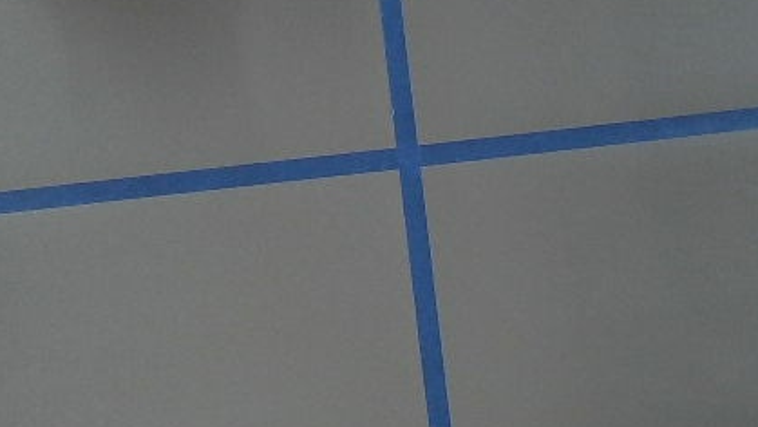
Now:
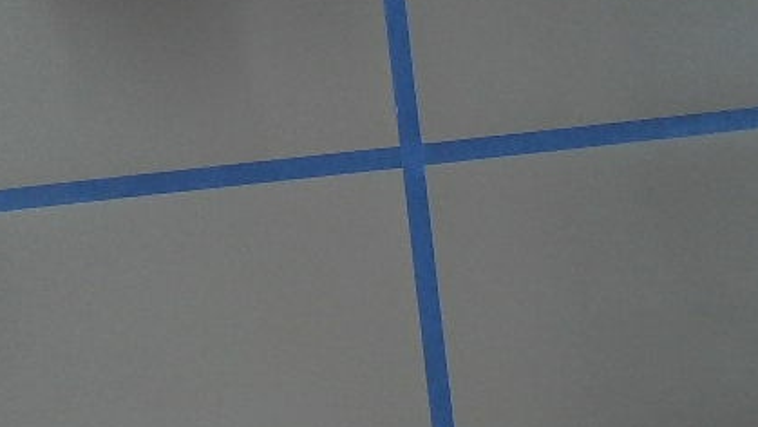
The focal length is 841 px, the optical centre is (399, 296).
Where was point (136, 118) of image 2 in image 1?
[133, 120]
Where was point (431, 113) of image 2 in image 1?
[428, 114]
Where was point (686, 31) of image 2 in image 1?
[681, 32]
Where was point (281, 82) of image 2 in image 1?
[278, 84]
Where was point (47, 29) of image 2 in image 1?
[45, 32]
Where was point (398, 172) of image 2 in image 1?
[395, 174]
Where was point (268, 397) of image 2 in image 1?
[266, 398]
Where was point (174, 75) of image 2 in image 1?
[171, 77]
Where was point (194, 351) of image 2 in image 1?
[192, 353]
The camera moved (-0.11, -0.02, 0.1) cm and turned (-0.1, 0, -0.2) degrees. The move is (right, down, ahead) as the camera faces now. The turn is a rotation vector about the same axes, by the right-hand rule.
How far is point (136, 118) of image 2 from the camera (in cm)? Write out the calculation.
In image 1: (133, 120)
Lens distortion: small
Corrected for the turn = (133, 120) rotated by (0.1, 0, 0.2) degrees = (134, 118)
Parallax in x = 134 - 136 = -2 px, too small to triangulate
Estimated depth ≈ 38.3 cm
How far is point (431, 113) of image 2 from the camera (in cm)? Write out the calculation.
In image 1: (428, 114)
Lens distortion: small
Corrected for the turn = (428, 114) rotated by (0.1, 0, 0.2) degrees = (429, 113)
Parallax in x = 429 - 431 = -2 px, too small to triangulate
Estimated depth ≈ 38.5 cm
